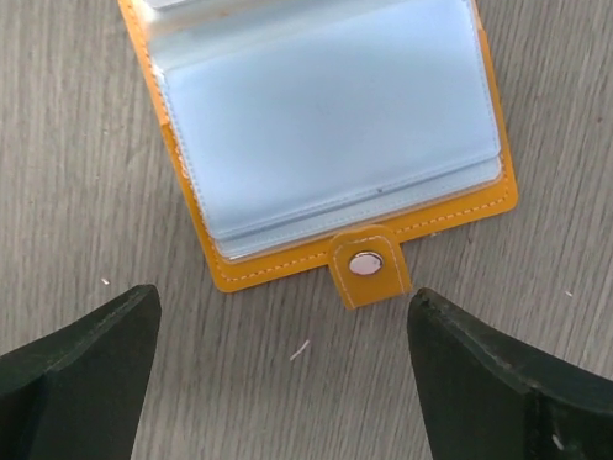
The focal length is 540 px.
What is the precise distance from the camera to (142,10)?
0.150 metres

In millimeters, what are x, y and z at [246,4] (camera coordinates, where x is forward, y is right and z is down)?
(151, -17, -64)

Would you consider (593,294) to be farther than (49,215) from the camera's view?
Yes

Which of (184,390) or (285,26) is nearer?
(285,26)

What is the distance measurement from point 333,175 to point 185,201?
4.8 cm

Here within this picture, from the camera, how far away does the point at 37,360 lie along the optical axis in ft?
0.293

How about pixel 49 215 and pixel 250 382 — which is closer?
pixel 49 215

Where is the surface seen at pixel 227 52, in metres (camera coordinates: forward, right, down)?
(0.153, -0.023, -0.051)

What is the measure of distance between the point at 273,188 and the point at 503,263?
0.283 ft

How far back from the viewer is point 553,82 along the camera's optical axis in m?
0.176

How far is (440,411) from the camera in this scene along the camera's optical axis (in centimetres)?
11.9

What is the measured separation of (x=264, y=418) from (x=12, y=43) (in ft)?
0.486

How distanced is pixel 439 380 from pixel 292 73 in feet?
0.308

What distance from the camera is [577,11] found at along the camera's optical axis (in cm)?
17.2

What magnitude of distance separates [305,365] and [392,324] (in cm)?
3.4

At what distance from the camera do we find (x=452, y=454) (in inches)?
4.40

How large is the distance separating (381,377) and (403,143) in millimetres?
85

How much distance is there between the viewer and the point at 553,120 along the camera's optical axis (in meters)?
0.179

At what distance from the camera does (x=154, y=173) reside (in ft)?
0.554

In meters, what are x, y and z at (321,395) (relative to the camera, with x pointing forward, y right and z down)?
(0.192, 0.005, 0.060)

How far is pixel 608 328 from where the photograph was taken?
199 millimetres
